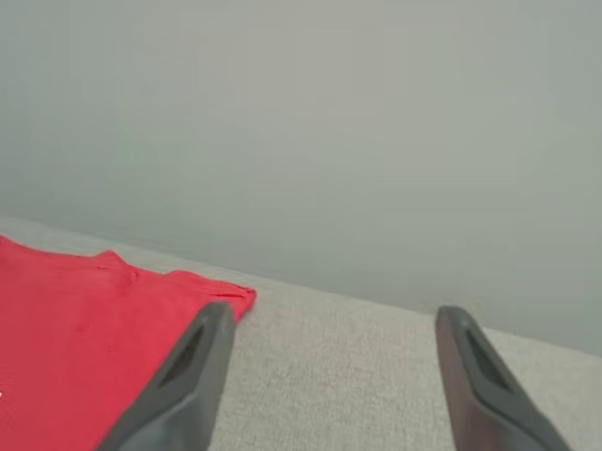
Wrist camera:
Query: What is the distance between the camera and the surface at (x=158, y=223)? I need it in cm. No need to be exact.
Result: 70 centimeters
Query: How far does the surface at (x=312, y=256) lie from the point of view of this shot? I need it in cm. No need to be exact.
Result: 66 centimeters
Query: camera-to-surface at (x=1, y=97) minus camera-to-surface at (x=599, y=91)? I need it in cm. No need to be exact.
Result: 17 centimeters
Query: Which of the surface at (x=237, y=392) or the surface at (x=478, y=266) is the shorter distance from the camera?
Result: The surface at (x=237, y=392)
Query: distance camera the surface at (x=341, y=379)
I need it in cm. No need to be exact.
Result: 35 centimeters
